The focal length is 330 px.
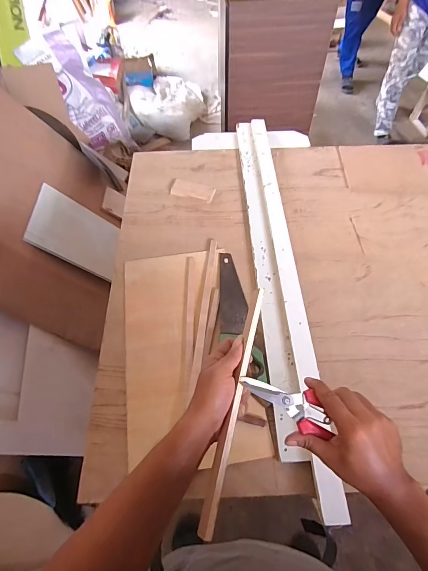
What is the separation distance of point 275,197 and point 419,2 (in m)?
1.69

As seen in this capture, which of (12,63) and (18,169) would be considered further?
(12,63)

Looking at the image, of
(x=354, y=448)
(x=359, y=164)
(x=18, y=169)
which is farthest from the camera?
(x=18, y=169)

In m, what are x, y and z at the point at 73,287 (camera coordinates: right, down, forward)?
(-0.629, 0.008, 1.481)

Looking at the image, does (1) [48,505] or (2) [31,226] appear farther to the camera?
(2) [31,226]

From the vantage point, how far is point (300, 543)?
3.917 feet

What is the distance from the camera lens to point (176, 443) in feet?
1.30

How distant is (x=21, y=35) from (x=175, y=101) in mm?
935

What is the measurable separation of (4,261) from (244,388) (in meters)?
1.25

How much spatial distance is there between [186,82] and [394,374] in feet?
8.36

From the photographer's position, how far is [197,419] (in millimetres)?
406

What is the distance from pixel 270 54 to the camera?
1.49 metres

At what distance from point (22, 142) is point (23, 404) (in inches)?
43.63

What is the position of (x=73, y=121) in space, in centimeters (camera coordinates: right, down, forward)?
(-83.7, -98.1, 197.1)

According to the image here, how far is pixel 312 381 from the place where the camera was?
456 millimetres

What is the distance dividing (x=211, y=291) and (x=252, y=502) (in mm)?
886

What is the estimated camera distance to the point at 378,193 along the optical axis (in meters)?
1.16

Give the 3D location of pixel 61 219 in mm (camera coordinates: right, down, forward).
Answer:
(-694, -301, 1504)

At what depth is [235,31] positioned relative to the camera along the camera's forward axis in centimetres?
139.0

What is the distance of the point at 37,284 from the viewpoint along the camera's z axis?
1377mm

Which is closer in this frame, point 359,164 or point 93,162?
point 359,164

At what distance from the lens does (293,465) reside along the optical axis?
71.5cm

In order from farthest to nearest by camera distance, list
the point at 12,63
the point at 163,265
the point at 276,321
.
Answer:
the point at 12,63
the point at 163,265
the point at 276,321
